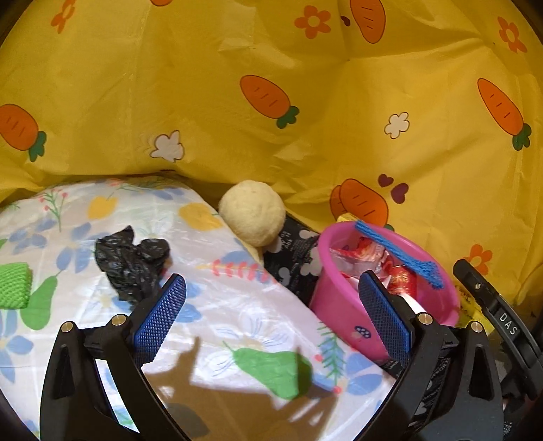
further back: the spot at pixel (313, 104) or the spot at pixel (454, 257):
the spot at pixel (313, 104)
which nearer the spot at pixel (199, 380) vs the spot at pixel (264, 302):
the spot at pixel (199, 380)
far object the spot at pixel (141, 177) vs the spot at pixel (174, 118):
the spot at pixel (141, 177)
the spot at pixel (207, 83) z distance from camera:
34 cm
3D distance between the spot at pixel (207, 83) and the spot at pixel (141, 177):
23 cm
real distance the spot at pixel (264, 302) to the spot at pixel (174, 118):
32 cm
